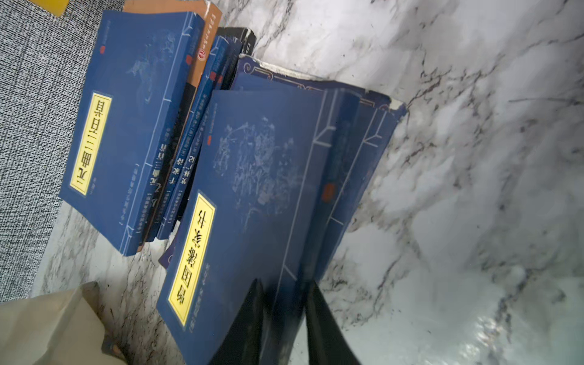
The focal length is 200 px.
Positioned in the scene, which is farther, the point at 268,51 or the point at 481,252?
the point at 268,51

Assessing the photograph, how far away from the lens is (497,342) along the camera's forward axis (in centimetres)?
10.6

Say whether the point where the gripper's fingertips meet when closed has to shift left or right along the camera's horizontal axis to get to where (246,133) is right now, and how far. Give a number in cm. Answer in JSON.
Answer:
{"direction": "left", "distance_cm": 2.4}

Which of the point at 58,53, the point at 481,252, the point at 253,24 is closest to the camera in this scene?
the point at 481,252

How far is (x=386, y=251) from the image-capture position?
13.7cm

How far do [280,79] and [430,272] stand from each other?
16.5cm

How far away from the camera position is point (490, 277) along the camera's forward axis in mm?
110

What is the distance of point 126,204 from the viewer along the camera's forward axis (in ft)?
0.559

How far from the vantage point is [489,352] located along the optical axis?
0.106 meters

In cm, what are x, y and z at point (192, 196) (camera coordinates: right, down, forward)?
(-7.0, 1.3, 15.3)

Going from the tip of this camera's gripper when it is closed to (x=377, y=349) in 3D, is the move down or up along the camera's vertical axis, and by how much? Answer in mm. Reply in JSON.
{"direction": "down", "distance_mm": 52}

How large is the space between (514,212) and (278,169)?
0.129 meters

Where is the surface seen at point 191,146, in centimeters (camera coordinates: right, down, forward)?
(-8.5, -2.7, 18.5)

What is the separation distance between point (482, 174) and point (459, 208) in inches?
0.86

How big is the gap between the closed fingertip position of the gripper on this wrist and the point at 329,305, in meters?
0.074

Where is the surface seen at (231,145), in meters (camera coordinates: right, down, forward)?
(-0.035, -0.020, 0.132)

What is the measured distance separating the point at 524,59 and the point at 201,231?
0.711 ft

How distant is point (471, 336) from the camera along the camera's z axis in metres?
0.111

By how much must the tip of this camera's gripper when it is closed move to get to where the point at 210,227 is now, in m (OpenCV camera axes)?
(-0.049, -0.021, 0.037)

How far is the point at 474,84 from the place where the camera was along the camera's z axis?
12.6cm

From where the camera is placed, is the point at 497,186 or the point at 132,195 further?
the point at 132,195

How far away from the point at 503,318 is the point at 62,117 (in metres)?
0.685

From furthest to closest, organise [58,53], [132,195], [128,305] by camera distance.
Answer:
[58,53] → [128,305] → [132,195]

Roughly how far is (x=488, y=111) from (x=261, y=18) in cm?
22.7

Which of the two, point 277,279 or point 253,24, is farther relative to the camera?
point 253,24

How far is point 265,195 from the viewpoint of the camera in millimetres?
98

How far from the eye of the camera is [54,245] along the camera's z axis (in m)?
0.484
